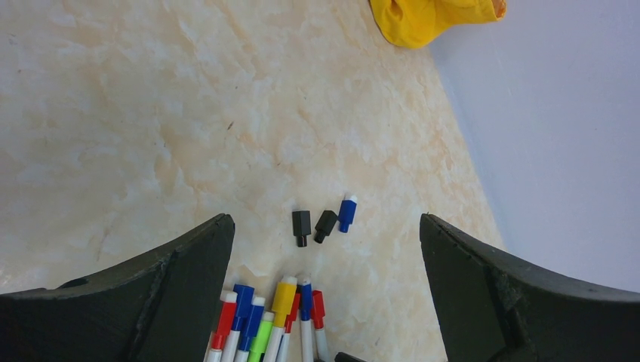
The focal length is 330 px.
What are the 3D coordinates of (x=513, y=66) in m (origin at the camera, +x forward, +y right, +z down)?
(0.490, 0.285, -0.174)

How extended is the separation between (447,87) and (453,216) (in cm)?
22.0

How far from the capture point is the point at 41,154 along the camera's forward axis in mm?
183

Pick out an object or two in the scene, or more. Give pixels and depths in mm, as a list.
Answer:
- table (151, 113): 226 mm
- yellow cloth (431, 18): 430 mm

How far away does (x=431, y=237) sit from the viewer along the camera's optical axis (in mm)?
133

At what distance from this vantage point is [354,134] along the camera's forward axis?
1.239 feet

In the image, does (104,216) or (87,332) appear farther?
(104,216)

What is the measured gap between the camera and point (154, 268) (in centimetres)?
8.6

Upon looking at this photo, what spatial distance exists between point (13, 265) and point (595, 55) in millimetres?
622

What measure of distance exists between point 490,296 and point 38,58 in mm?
253

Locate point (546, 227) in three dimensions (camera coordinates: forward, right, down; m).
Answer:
(0.627, 0.428, 0.090)

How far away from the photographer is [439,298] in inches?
4.87

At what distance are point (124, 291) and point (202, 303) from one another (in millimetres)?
47

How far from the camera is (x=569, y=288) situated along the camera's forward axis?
0.230 feet

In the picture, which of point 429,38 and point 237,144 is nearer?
point 237,144

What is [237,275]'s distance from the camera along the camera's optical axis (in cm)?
26.1

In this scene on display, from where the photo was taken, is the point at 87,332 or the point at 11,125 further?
the point at 11,125

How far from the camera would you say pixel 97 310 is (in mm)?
61
